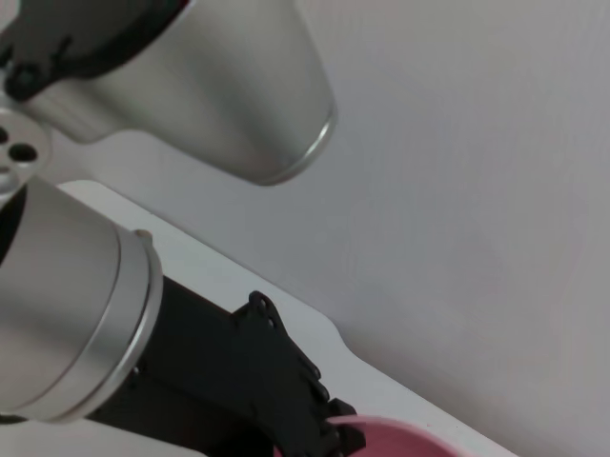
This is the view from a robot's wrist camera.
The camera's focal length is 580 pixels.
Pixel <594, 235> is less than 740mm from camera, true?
yep

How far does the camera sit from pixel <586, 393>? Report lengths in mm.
I'd estimate 400mm.

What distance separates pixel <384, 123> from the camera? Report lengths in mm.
Approximately 409mm.

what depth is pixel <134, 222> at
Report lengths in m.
Roughly 0.636m from the viewpoint.

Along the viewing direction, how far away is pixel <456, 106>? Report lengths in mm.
Depth: 371mm.

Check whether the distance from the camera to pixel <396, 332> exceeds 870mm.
nope

